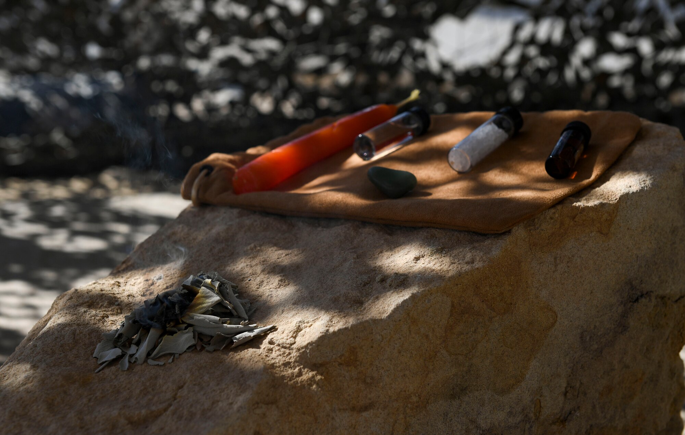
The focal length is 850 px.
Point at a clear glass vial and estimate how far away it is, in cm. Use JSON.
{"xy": [485, 139], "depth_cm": 41.2}
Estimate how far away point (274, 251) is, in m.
0.377
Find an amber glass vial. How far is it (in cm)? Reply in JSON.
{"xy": [568, 149], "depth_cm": 37.9}
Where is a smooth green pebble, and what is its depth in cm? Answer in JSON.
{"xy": [391, 181], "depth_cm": 38.6}
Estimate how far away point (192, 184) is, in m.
0.439
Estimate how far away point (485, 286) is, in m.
0.334
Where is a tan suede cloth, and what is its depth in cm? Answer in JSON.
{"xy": [438, 186], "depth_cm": 39.5}
